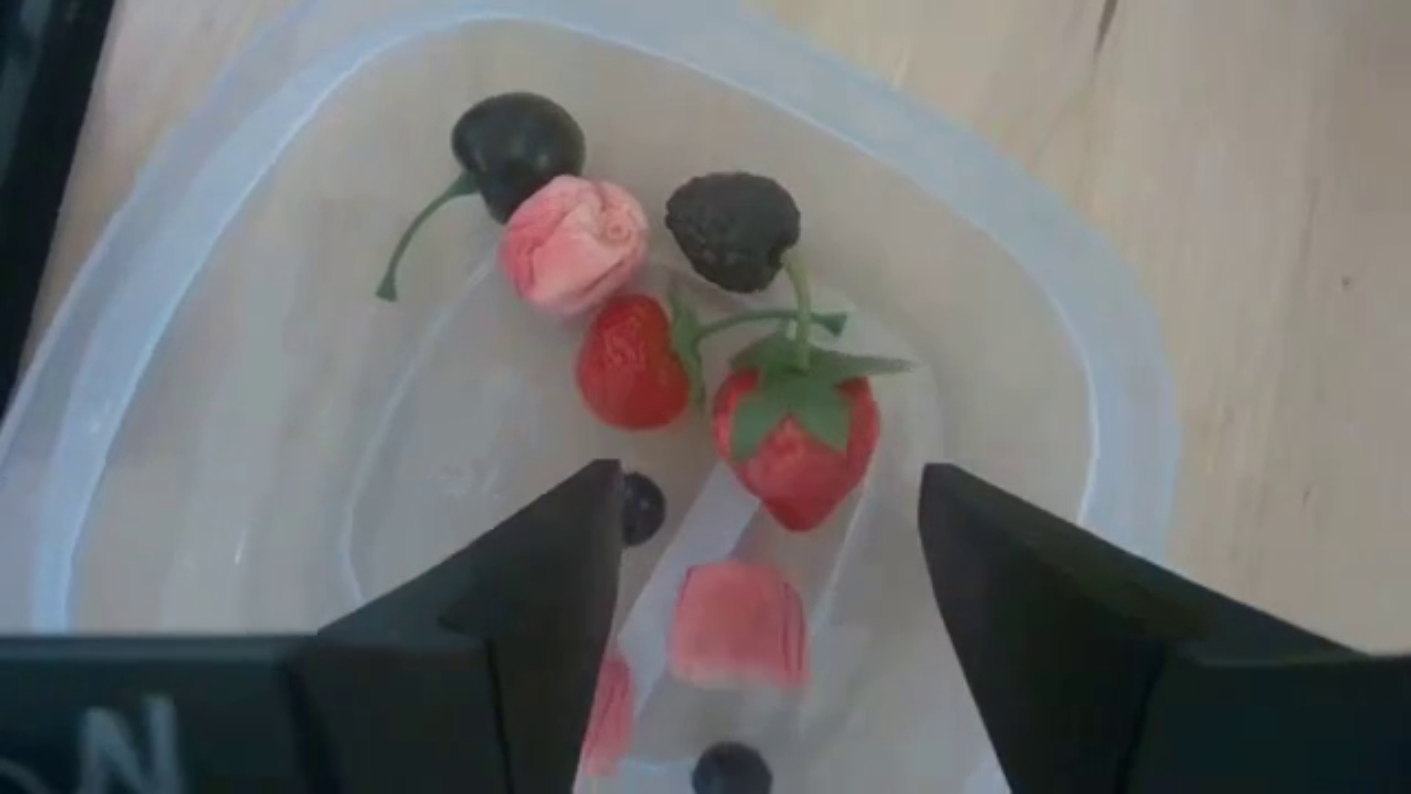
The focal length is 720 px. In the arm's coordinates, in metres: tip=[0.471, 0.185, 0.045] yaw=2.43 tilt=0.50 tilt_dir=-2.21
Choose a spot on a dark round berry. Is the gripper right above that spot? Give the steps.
Dark round berry: at (733, 210)
Going straight down, the gripper lands at: (765, 510)
Gap right in the picture ≈ -0.006 m
Gap up in the picture ≈ 0.056 m
Picture right, in the arm's axes = (cos(yaw), sin(yaw)) = (cos(2.43), sin(2.43)) = (-0.757, 0.653)
Picture up, in the arm's axes = (-sin(yaw), cos(yaw)) = (-0.653, -0.757)
Move = gap right · picture right + gap up · picture up = -0.006 · (-0.757, 0.653) + 0.056 · (-0.653, -0.757) = (-0.032, -0.046) m
Goal = tip + move = (0.471, 0.185) + (-0.032, -0.046) = (0.439, 0.139) m
Length of the move = √((-0.032)² + (-0.046)²) = 0.056 m
Lined up (within 0.02 m)? 0.056 ≥ 0.02, so no
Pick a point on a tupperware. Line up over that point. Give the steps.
Tupperware: at (276, 431)
Going straight down, the gripper lands at: (765, 510)
Gap right in the picture ≈ -0.111 m
Gap up in the picture ≈ 0.017 m
Picture right, in the arm's axes = (cos(yaw), sin(yaw)) = (cos(2.43), sin(2.43)) = (-0.757, 0.653)
Picture up, in the arm's axes = (-sin(yaw), cos(yaw)) = (-0.653, -0.757)
Move = gap right · picture right + gap up · picture up = -0.111 · (-0.757, 0.653) + 0.017 · (-0.653, -0.757) = (0.073, -0.085) m
Goal = tip + move = (0.471, 0.185) + (0.073, -0.085) = (0.544, 0.100) m
Length of the move = √(0.073² + (-0.085)²) = 0.112 m
Already lined up (within 0.02 m)? 0.112 ≥ 0.02, so no
